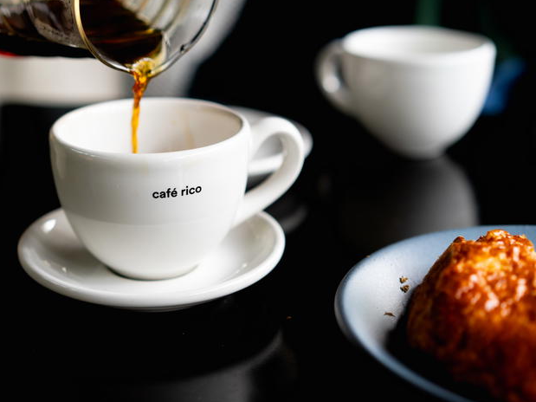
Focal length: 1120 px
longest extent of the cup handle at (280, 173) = 2.4 inches
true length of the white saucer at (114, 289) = 5.1 inches
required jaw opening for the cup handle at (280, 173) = 1.1 inches
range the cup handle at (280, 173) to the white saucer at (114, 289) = 4.2 inches
